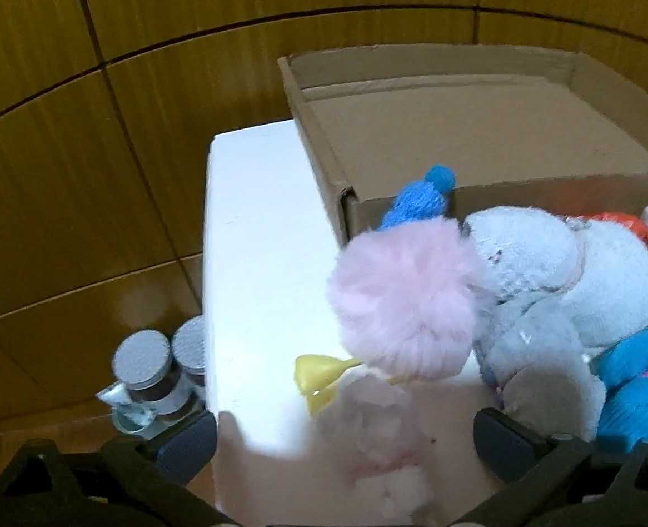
Please identify which of point <404, 356> and point <88, 377> is nearest the camera. Use a full sentence. -> Of point <404, 356> and point <88, 377>, the camera is closer to point <404, 356>.
Less than 40 cm between the lens and point <448, 31>? Yes or no? -> Yes.
Which one is deeper in the image, point <55, 314> or point <409, 127>? Use a full sentence. -> Of point <409, 127> and point <55, 314>, the one farther from the camera is point <55, 314>.
Give the depth of point <254, 134> relative to the camera. Use a full sentence. -> Point <254, 134> lies at roughly 32.5 cm from the camera.
What depth does the camera see point <599, 199> at? Use a full sentence. -> From the lens, point <599, 199> is about 18.1 cm away.
